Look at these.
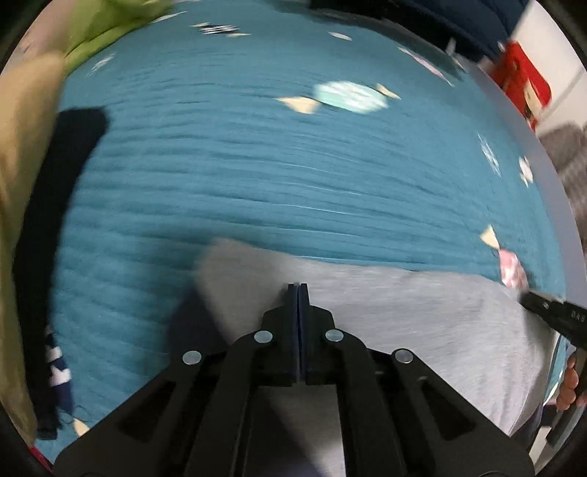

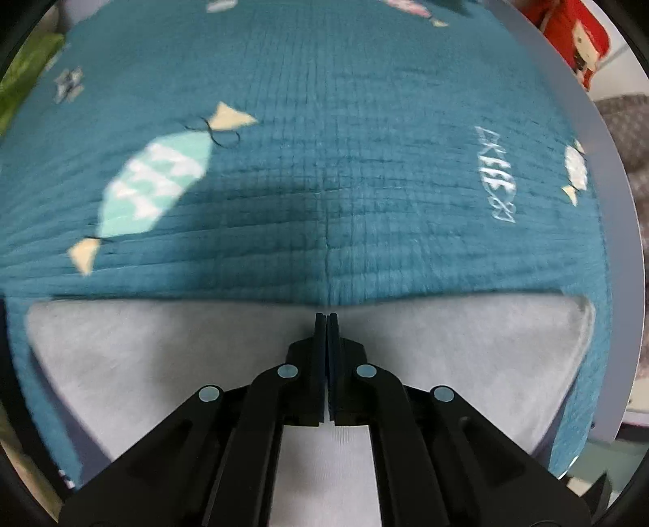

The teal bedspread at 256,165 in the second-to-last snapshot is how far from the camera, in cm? around 17.7 cm
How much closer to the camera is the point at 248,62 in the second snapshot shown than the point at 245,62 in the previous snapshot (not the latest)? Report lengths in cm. 9.1 cm
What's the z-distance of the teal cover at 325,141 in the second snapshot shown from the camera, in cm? around 14.9 cm
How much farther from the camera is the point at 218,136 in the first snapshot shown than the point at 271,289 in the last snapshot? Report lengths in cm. 5.0 cm
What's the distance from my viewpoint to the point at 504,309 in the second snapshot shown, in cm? around 12.9 cm
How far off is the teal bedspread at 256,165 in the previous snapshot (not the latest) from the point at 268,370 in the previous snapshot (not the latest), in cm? around 15.4 cm
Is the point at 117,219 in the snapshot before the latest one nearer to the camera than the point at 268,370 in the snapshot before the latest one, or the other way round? the point at 268,370 in the snapshot before the latest one
